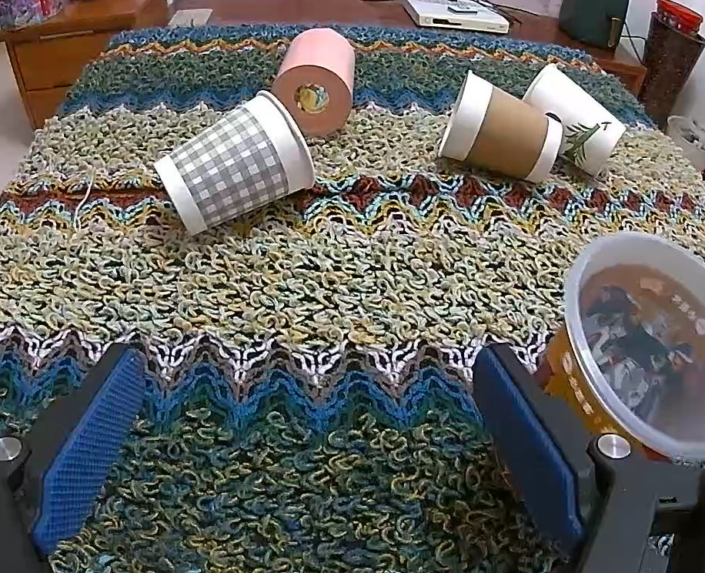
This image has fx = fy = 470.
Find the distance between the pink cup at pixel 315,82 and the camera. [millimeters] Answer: Depth: 332 millimeters.
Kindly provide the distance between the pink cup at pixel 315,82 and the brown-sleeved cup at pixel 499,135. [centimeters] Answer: Close to 14.3 centimeters.
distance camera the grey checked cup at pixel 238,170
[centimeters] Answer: The grey checked cup at pixel 238,170 sits about 25.9 centimeters away.
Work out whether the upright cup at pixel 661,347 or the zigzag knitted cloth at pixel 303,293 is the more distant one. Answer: I think the zigzag knitted cloth.
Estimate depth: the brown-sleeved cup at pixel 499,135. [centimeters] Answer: It's about 31.2 centimeters away.
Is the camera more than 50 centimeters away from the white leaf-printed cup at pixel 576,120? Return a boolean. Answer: false
